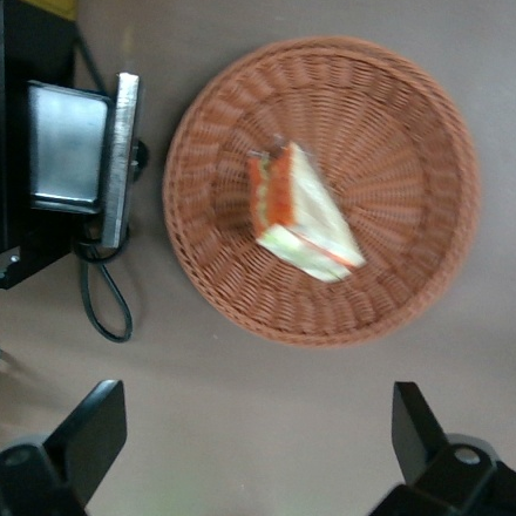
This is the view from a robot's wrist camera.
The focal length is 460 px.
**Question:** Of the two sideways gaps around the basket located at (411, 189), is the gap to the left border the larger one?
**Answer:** Yes.

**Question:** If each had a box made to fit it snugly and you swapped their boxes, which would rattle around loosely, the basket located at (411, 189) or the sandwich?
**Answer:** The sandwich.

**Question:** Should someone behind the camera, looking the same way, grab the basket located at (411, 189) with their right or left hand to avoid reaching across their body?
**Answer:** Right.

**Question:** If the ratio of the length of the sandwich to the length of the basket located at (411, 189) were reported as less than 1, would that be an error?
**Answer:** No.

